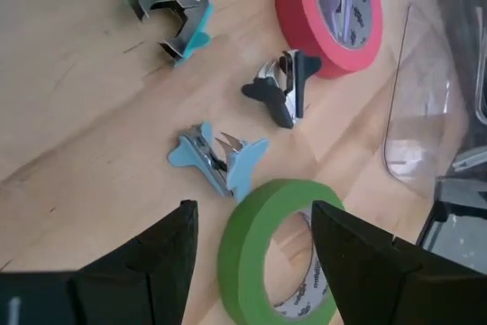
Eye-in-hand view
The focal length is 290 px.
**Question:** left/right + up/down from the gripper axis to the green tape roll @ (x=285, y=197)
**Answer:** Shift 27 millimetres right and 34 millimetres down.

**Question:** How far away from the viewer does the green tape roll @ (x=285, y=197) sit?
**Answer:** Roughly 201 millimetres.

